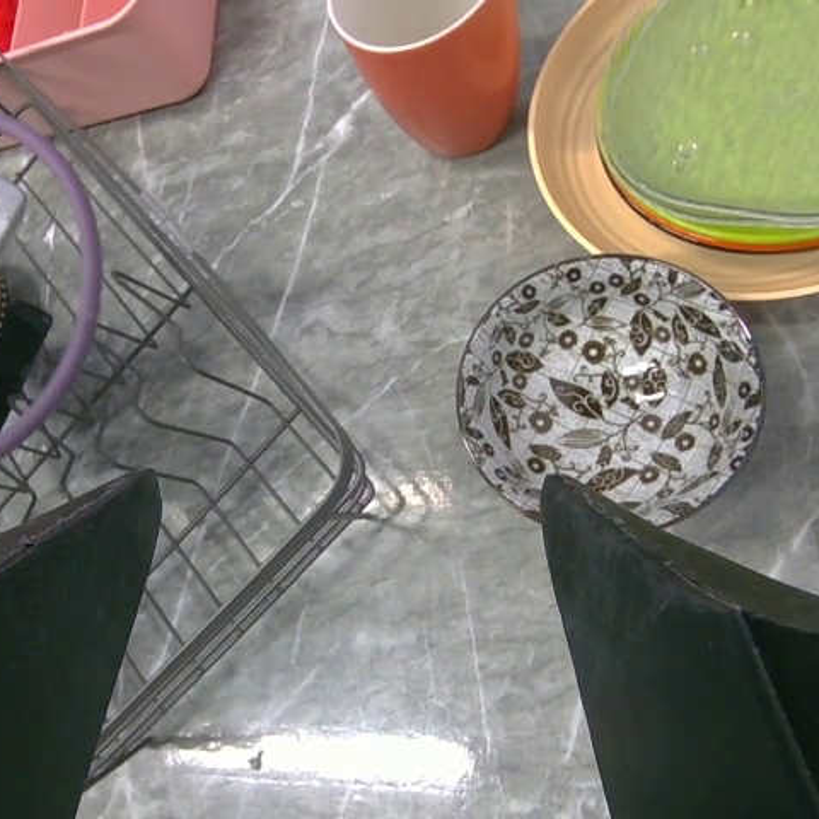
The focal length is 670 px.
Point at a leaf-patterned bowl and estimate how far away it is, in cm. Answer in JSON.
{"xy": [613, 374], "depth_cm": 31.3}
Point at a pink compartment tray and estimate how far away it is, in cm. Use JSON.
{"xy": [108, 60], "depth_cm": 42.2}
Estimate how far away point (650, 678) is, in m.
0.090
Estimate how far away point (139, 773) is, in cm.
36.5
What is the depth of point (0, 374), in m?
0.369
